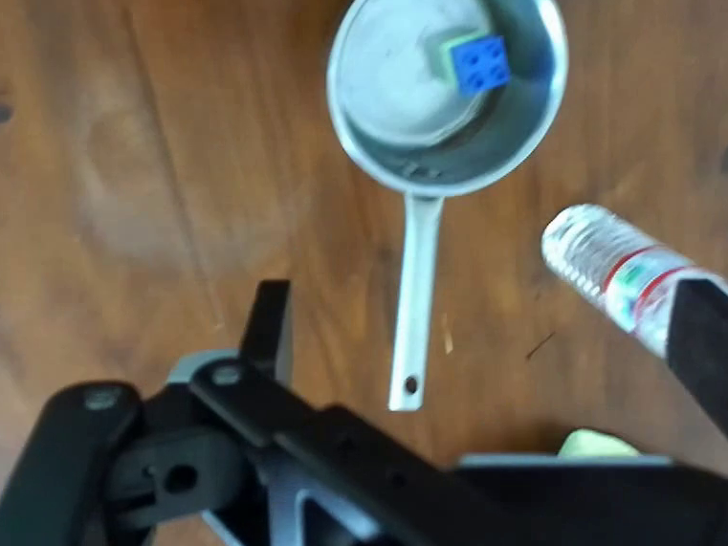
1. Could you tell me whether the blue block at <480, 64> would fit into a gap 1.7 cm wide?
no
2. Tell me how far it is between the towel at <597, 445> and the blue block at <480, 64>. (in cm)
Roughly 40.2 cm in a straight line.
3. Tell me the distance from the viewpoint to the saucepan at <416, 161>. (in cm)
50.3 cm.
